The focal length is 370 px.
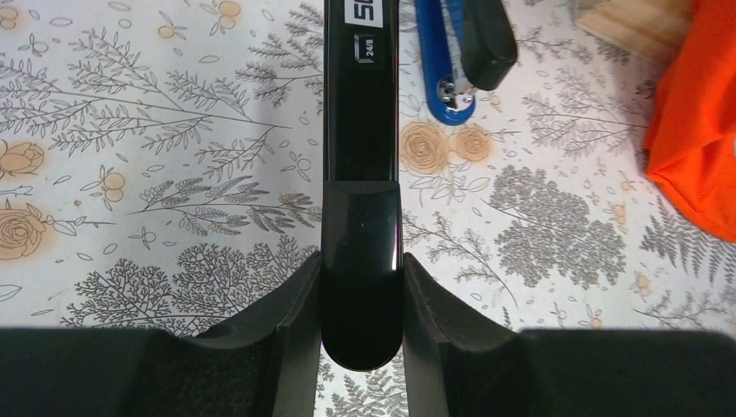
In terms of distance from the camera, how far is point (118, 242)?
201mm

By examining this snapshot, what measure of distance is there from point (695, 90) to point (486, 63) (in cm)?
18.1

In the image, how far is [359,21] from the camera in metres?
0.125

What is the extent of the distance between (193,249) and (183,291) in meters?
0.023

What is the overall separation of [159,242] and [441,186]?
18.0 centimetres

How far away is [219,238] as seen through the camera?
21.5 cm

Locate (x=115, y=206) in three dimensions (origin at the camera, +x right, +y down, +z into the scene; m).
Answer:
(-0.140, -0.003, 0.203)

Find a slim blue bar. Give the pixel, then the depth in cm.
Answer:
(443, 61), 26.9 cm

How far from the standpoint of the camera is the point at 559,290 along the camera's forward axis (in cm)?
27.5

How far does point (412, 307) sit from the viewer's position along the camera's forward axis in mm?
102

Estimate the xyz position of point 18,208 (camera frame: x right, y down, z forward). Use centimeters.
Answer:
(-18.1, -0.2, 19.1)

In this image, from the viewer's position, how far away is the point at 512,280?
0.871ft

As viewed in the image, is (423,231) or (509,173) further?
(509,173)

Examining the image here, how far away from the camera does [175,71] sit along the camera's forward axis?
0.736ft

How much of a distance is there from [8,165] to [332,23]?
0.192m

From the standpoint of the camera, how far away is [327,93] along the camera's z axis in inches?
4.97

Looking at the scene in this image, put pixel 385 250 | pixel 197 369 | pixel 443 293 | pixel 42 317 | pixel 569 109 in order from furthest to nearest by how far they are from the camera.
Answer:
pixel 569 109, pixel 42 317, pixel 385 250, pixel 443 293, pixel 197 369

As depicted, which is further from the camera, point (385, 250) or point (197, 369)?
point (385, 250)
